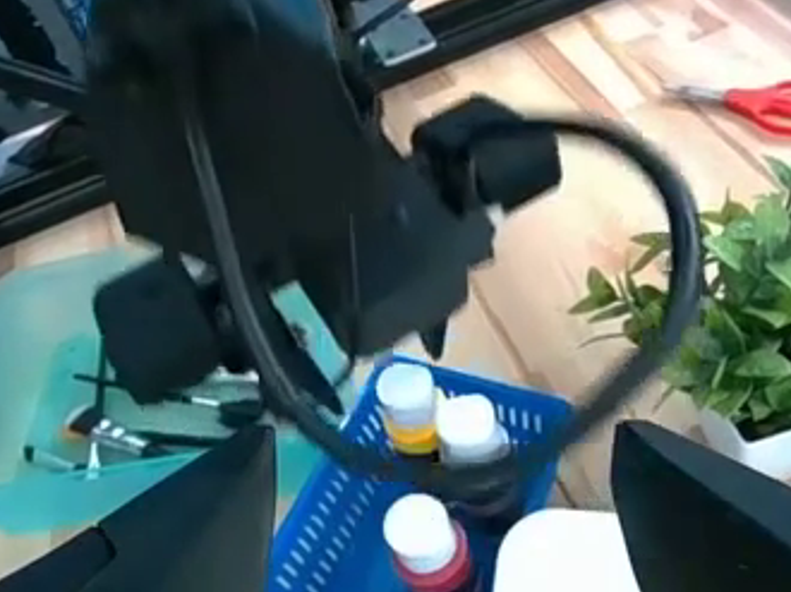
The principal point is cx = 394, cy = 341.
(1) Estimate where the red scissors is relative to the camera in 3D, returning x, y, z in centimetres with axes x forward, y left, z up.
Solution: (55.7, -28.8, 16.5)
